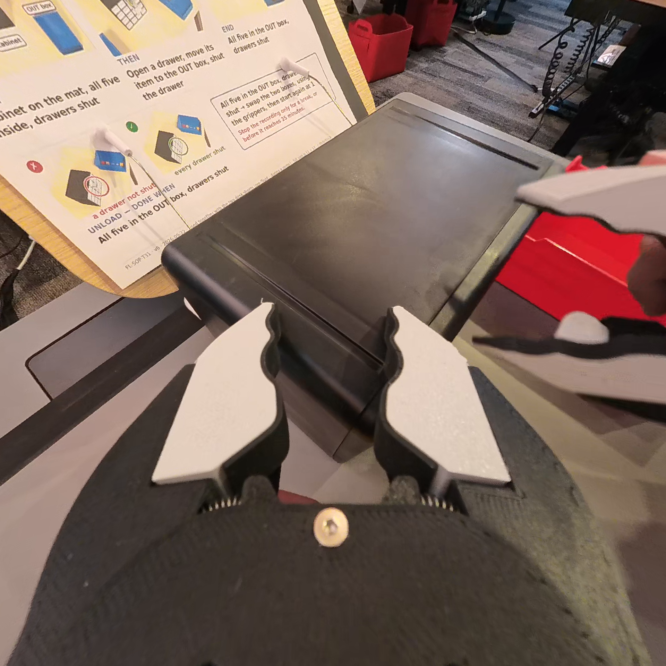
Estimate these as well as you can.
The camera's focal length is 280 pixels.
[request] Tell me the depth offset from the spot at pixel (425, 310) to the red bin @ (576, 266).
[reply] 0.188 meters.
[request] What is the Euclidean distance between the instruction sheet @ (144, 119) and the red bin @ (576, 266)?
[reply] 0.454 meters.
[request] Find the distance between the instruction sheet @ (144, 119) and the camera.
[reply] 0.197 meters.
